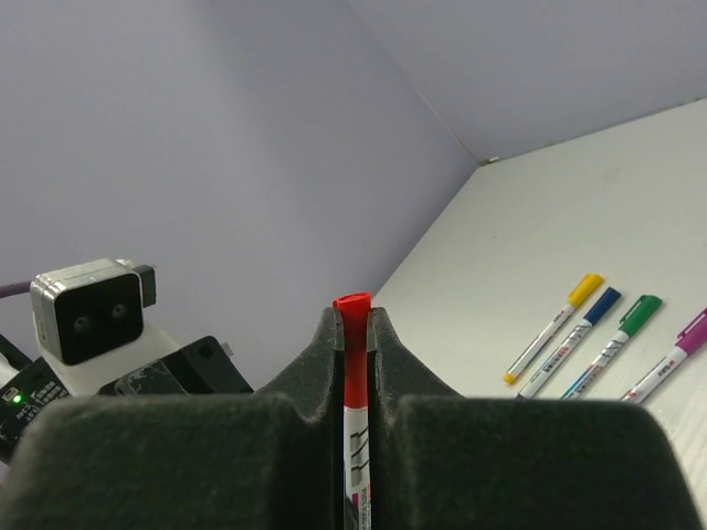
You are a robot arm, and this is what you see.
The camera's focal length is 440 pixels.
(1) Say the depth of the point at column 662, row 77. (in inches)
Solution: 22.4
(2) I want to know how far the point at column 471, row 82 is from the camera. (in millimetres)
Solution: 789
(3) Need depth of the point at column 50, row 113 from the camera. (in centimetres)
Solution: 65.4
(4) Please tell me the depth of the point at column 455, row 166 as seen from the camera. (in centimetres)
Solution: 93.4
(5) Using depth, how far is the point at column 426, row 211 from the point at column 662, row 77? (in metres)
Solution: 0.450
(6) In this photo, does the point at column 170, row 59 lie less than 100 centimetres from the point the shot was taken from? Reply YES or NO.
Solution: YES
